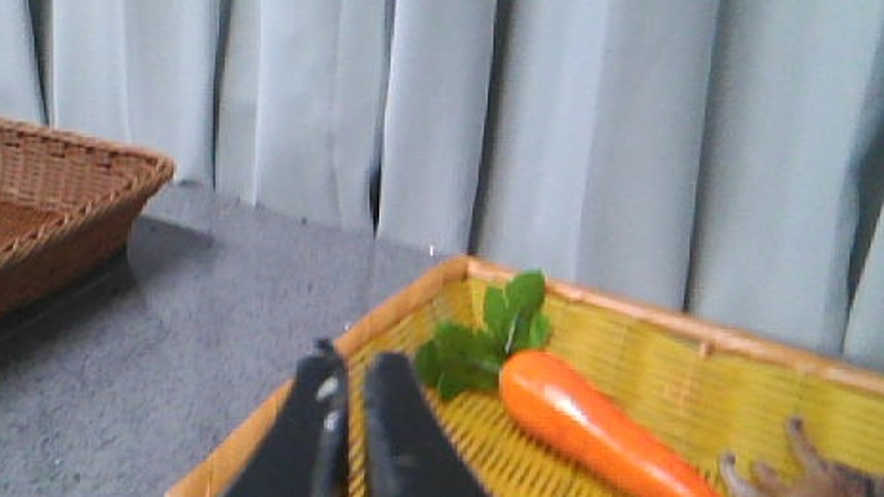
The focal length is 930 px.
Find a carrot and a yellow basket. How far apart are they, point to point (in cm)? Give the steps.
Carrot: pixel (557, 406), depth ≈ 48.2 cm
Yellow basket: pixel (713, 387), depth ≈ 50.4 cm
Difference across the image ≈ 8.9 cm
Depth difference = 50.4 - 48.2 = 2.2 cm
Distance = √(difference across the image² + depth difference²) = √(8.9² + 2.2²) = 9.2 cm
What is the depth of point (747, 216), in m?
0.67
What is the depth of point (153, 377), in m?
0.55
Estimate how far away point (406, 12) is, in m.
0.70
